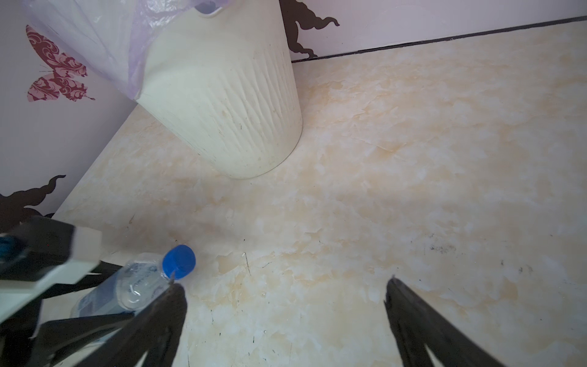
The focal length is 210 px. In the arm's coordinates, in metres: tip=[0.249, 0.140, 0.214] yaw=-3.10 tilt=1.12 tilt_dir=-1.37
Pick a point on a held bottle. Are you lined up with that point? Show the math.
Held bottle: at (140, 279)
Spot straight below the gripper: (333, 316)
Error right in the image ≈ -0.196 m
Error up in the image ≈ 0.031 m
Image right, in the arm's axes = (cos(yaw), sin(yaw)) = (cos(-3.10), sin(-3.10)) = (-0.999, -0.042)
Image up, in the arm's axes = (-sin(yaw), cos(yaw)) = (0.042, -0.999)
Move = error right × image right + error up × image up = -0.196 × (-0.999, -0.042) + 0.031 × (0.042, -0.999) = (0.197, -0.023) m
New position = tip + move = (0.249, 0.140) + (0.197, -0.023) = (0.446, 0.117) m
Length of the move = √(0.197² + (-0.023)²) = 0.198 m
Lined up (within 0.02 m)? 0.198 ≥ 0.02, so no
